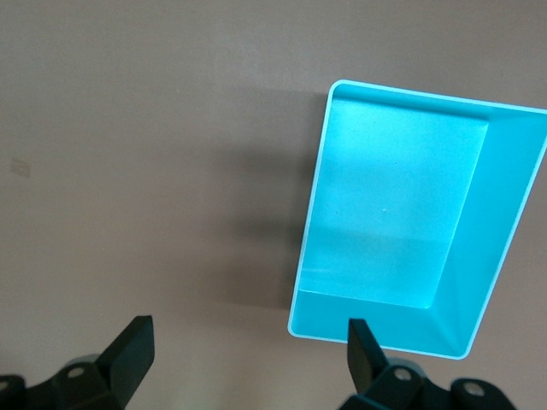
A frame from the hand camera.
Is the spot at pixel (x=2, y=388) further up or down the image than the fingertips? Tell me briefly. The spot at pixel (x=2, y=388) is further down in the image.
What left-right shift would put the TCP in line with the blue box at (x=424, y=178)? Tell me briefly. Approximately 22.2 cm right.
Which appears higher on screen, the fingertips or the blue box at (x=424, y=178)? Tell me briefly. In the photo, the blue box at (x=424, y=178) appears higher than the fingertips.
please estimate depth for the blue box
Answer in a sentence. That's 46.2 cm.
